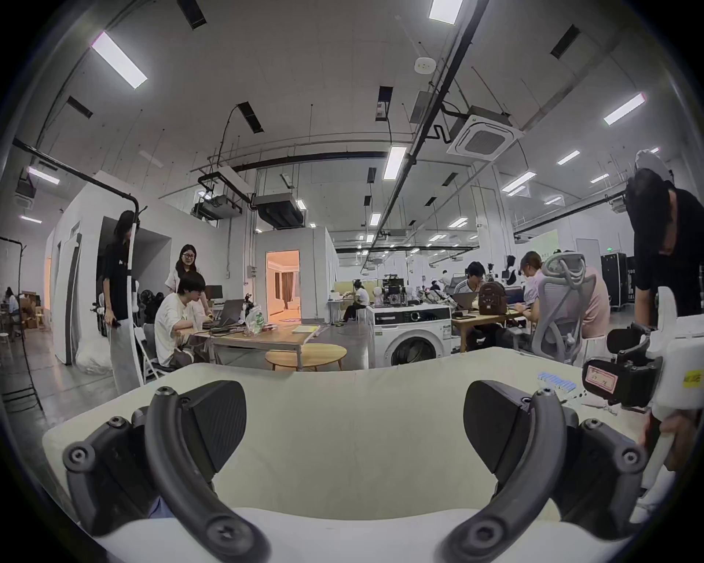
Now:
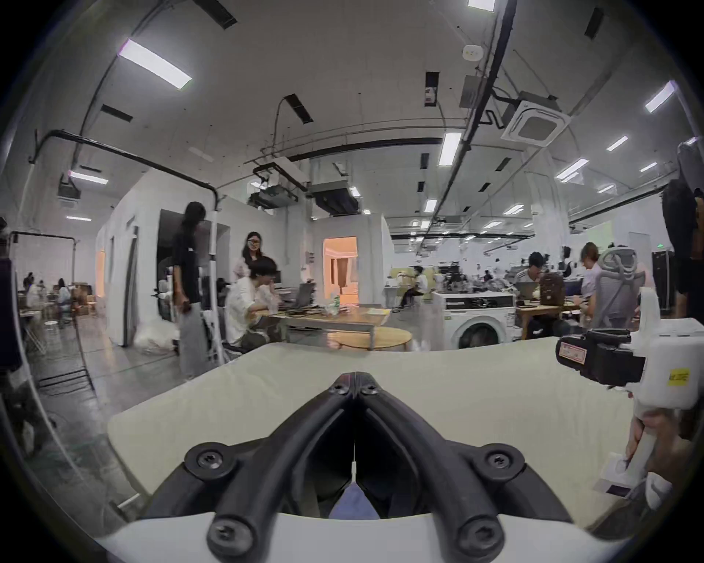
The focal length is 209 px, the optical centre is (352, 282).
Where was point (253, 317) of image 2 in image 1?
[178, 335]
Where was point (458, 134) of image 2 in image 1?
[403, 148]
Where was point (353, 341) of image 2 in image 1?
[282, 360]
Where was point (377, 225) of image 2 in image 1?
[320, 239]
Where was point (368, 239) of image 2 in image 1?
[311, 253]
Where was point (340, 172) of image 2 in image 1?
[286, 184]
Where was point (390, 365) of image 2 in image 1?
[303, 388]
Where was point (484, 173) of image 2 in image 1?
[431, 188]
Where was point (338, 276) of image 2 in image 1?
[283, 290]
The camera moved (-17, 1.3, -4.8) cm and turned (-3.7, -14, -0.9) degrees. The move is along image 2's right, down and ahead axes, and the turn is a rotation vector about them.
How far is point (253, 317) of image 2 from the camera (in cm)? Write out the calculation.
Same point in image 1: (178, 335)
Lens distortion: too large to triangulate
Estimated depth ≈ 142.7 cm
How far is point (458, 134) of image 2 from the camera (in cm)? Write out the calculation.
Same point in image 1: (403, 148)
Lens distortion: too large to triangulate
Estimated depth ≈ 267.7 cm
